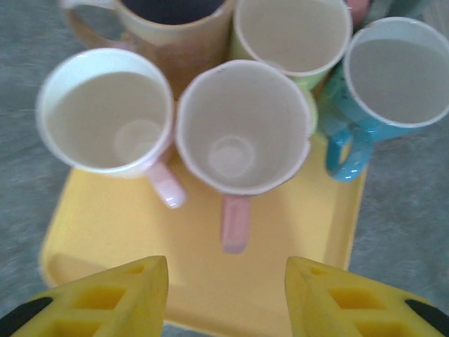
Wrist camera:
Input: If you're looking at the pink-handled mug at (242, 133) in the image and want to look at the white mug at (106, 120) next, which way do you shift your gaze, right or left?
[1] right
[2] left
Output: 2
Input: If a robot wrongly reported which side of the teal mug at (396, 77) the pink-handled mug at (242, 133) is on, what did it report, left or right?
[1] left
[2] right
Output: 2
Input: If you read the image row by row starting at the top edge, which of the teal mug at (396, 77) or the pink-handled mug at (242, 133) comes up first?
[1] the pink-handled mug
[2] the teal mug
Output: 2
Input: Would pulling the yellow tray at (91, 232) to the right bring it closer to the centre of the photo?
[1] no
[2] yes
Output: 2
